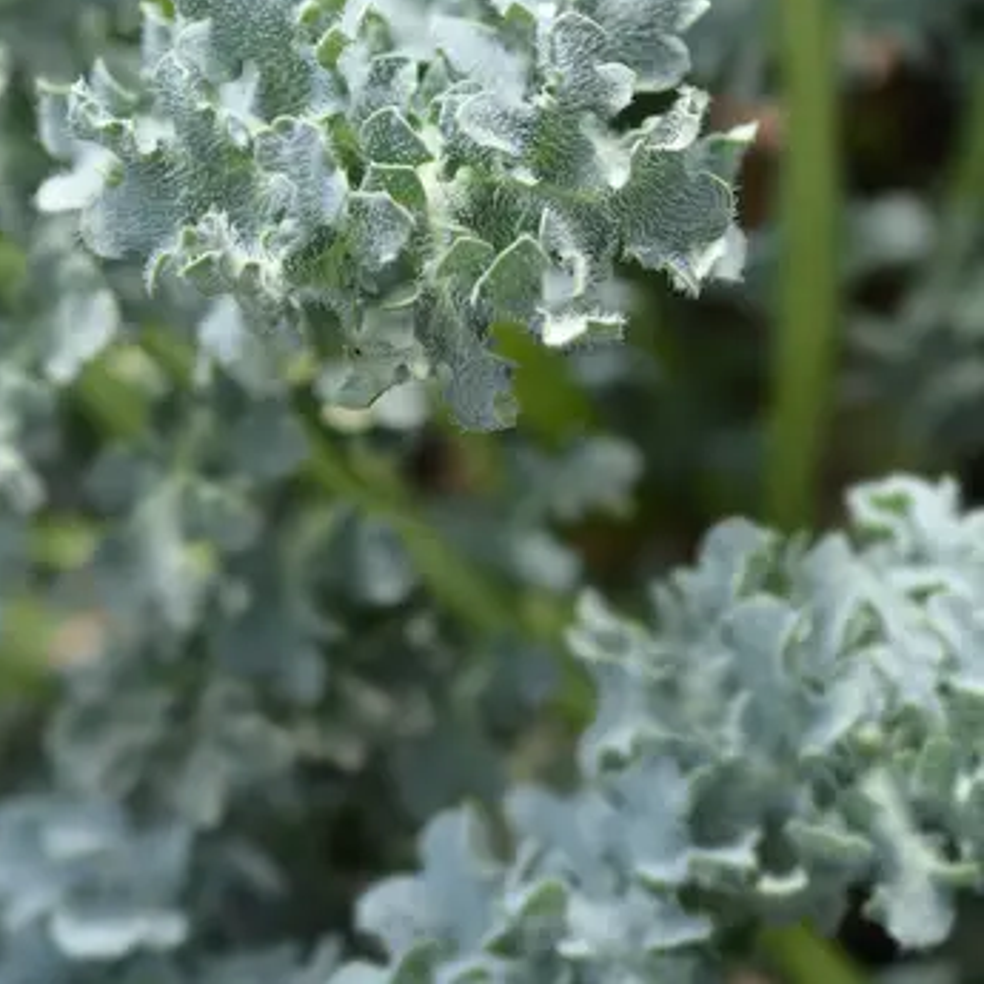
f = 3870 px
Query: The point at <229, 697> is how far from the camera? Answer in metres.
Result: about 0.330 metres
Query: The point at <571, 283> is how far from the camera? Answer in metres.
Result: about 0.261 metres
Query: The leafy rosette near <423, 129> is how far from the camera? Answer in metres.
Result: about 0.267 metres
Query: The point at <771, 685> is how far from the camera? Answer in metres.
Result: about 0.293 metres
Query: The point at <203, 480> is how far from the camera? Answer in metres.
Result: about 0.322 metres
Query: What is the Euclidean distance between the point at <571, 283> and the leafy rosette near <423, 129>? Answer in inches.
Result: about 0.6 inches
